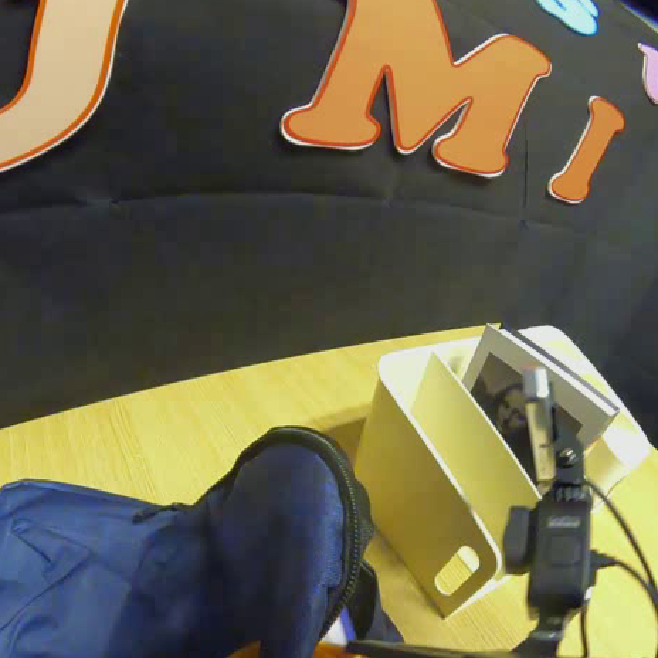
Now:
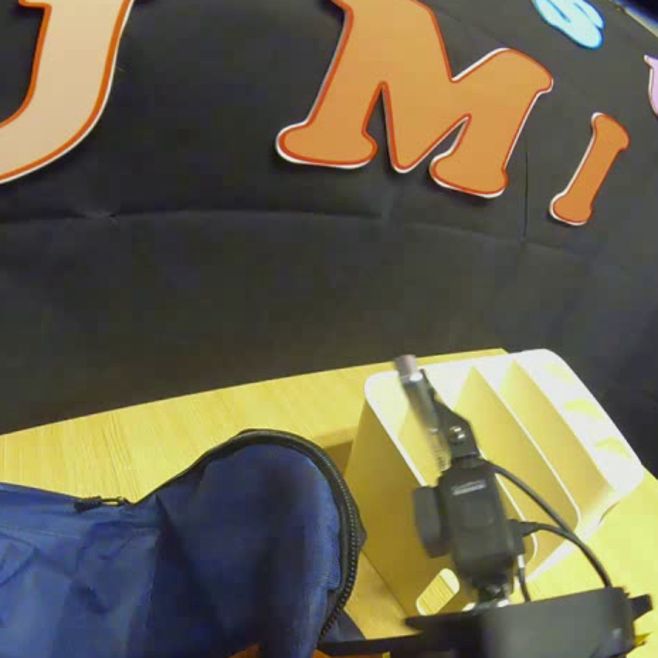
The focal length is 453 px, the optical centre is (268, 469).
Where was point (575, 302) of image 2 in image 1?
[574, 278]
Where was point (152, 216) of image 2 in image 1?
[154, 200]
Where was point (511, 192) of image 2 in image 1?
[511, 171]
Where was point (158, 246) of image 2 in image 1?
[161, 230]
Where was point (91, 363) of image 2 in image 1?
[95, 351]
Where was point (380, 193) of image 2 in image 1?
[384, 174]
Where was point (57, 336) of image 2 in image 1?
[60, 326]
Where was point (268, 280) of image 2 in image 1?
[272, 262]
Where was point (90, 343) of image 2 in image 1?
[93, 332]
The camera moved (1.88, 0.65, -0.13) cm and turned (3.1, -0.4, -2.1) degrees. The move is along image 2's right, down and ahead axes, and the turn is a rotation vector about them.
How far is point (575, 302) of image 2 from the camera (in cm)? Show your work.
Match in image 1: (574, 278)
Lens distortion: too large to triangulate
Depth ≈ 76.0 cm
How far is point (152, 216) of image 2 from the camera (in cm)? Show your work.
Match in image 1: (154, 200)
Lens distortion: too large to triangulate
Depth ≈ 38.3 cm
